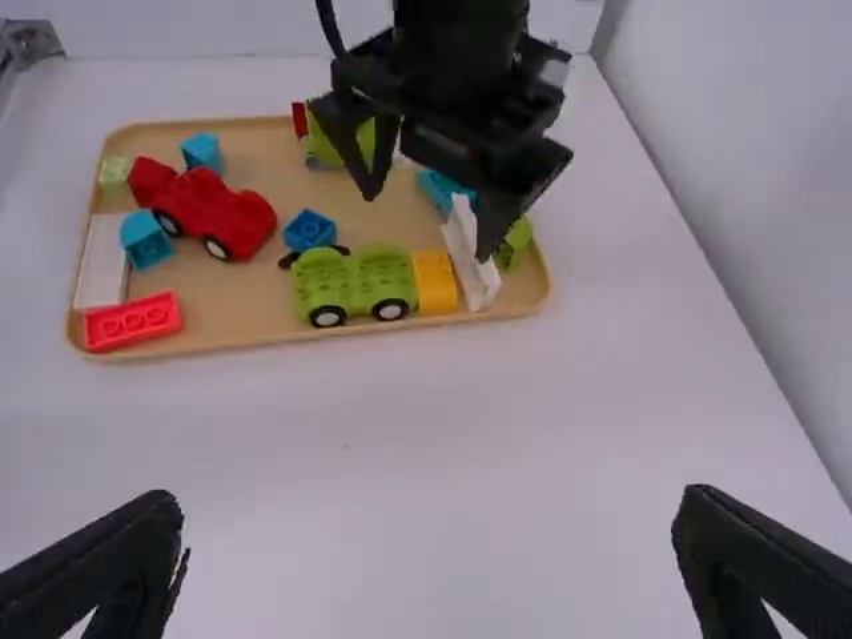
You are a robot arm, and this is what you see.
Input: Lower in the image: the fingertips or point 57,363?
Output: the fingertips
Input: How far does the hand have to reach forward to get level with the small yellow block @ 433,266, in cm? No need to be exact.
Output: 34cm
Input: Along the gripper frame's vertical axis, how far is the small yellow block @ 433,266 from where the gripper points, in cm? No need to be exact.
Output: 7cm down
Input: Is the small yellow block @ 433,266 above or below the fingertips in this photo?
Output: above
